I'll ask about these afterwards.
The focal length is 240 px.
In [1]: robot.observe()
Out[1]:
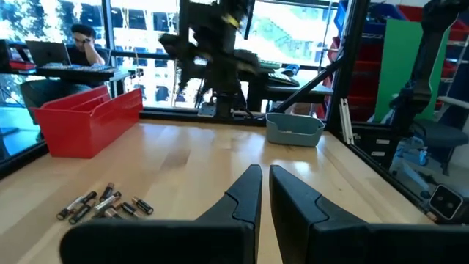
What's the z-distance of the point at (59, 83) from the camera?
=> 2.329 m
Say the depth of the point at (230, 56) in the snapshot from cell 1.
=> 0.384 m
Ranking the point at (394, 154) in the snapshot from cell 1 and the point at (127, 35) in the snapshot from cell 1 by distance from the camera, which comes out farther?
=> The point at (127, 35) in the snapshot from cell 1
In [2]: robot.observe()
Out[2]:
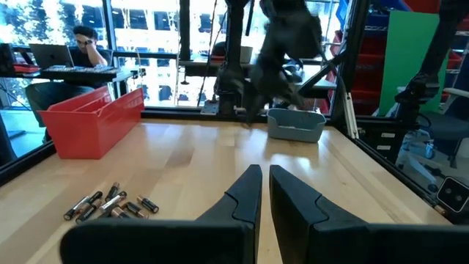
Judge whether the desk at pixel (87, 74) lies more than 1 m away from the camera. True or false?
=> True
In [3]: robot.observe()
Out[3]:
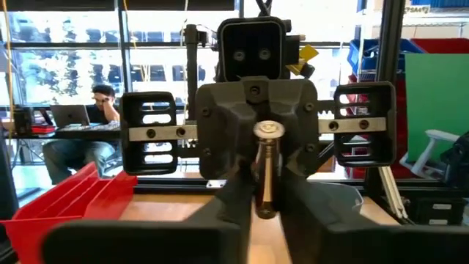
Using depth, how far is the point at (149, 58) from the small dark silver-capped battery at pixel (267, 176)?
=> 3.411 m
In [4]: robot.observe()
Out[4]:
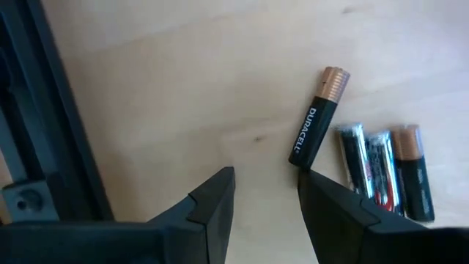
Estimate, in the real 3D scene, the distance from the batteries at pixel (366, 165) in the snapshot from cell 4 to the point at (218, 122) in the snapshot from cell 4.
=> 0.065 m
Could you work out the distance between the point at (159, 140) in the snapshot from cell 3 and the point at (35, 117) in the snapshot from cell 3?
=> 2.703 m
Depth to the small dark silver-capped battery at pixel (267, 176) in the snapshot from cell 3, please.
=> 0.091 m
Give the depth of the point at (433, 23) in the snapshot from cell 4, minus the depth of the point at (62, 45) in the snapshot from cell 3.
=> -2.991 m
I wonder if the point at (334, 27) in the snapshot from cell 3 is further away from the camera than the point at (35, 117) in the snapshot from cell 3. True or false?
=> True
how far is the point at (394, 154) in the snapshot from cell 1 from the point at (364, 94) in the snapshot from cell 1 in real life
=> 1.747 m
